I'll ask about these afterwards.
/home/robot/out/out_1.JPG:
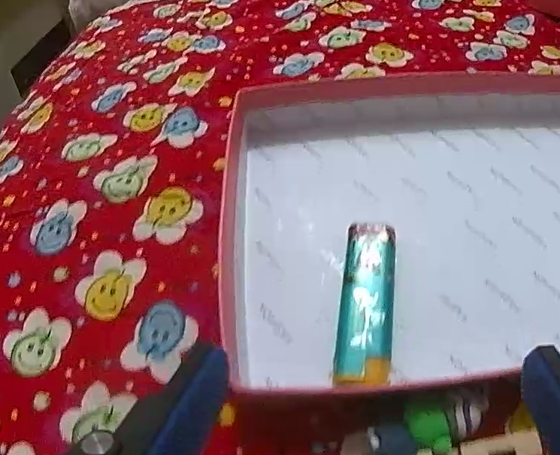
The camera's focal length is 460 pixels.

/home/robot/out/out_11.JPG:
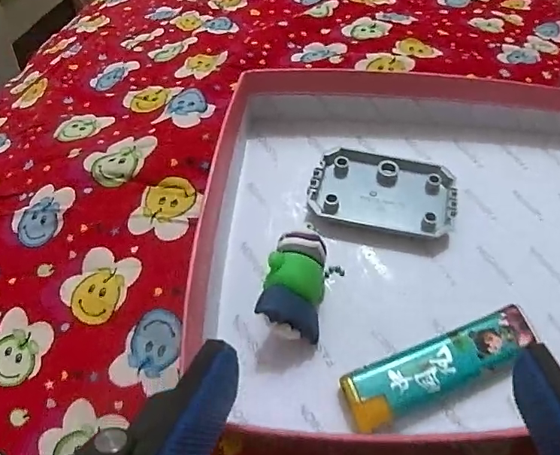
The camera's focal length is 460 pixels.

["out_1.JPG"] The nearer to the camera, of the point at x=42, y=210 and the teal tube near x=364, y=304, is the teal tube near x=364, y=304.
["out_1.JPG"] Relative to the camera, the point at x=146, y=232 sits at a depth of 248 mm.
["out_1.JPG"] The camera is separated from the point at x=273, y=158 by 268 mm.
